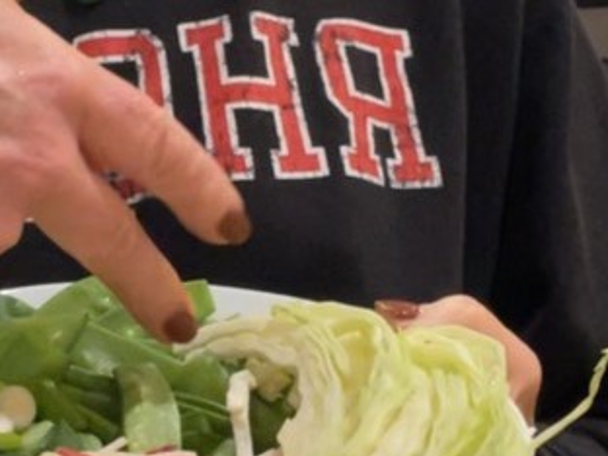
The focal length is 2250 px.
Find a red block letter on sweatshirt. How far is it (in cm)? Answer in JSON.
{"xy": [375, 104], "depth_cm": 87.0}
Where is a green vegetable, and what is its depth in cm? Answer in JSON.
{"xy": [380, 435], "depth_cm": 72.5}
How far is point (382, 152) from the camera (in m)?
0.872
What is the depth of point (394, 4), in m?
0.885
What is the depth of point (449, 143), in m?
0.883
